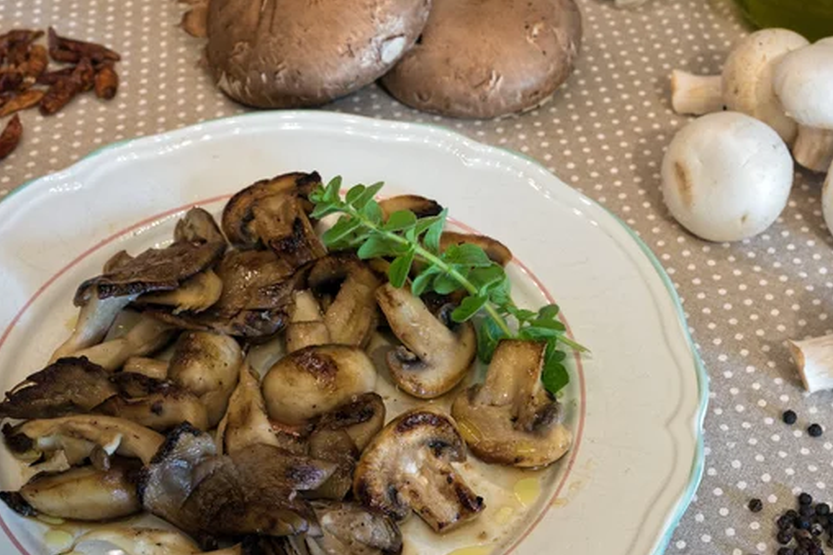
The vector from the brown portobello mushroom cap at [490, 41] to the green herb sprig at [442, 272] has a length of 0.15 m.
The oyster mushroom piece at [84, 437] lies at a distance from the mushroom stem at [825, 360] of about 0.24 m.
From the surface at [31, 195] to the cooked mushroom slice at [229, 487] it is 0.16 m.
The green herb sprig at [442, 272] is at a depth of 0.51 m.
